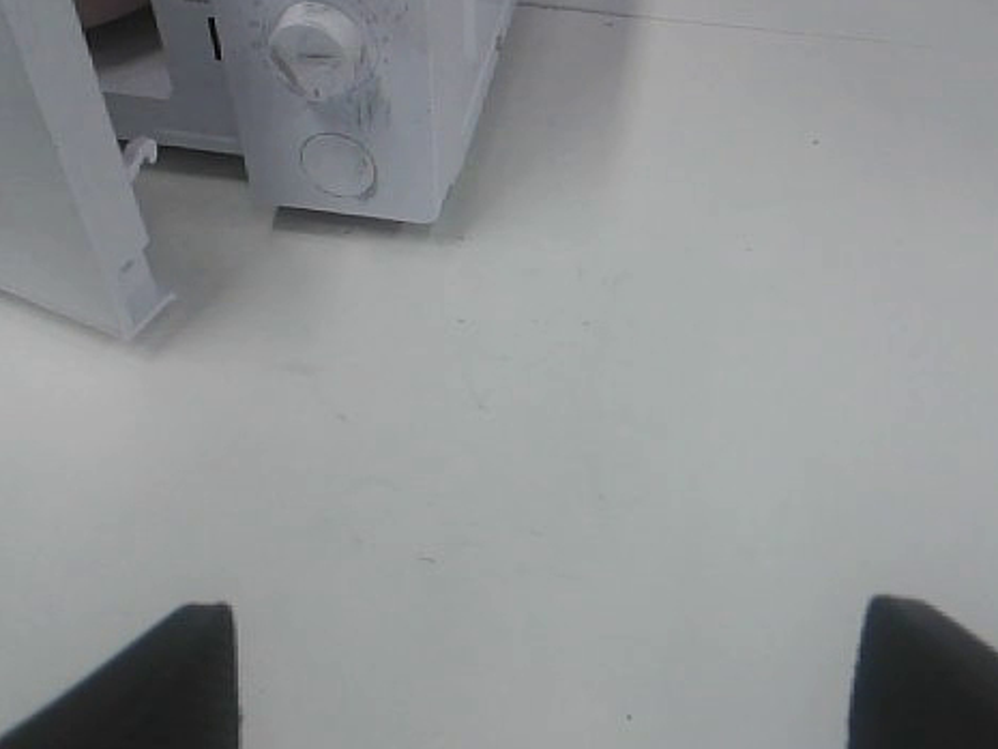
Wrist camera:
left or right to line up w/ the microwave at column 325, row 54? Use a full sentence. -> For alignment with the microwave at column 325, row 54, the direction of travel is left.
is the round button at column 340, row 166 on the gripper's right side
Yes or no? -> no
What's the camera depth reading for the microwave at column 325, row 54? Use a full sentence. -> The camera depth at the microwave at column 325, row 54 is 0.440 meters.
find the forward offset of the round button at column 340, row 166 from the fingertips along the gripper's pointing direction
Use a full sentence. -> Moving straight along its axis, the tool tip reaches the level of the round button at column 340, row 166 after 0.407 meters.
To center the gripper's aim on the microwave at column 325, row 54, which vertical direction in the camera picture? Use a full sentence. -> Going by the hand-eye camera, the hand must shift toward the microwave at column 325, row 54 up.
